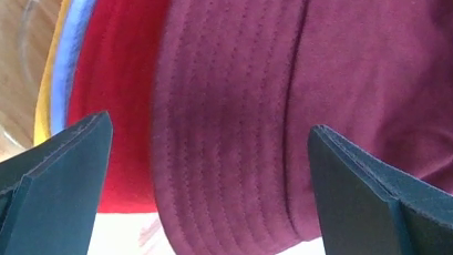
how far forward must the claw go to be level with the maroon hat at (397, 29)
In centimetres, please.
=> 4.5 cm
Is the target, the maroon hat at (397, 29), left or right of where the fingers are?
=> right
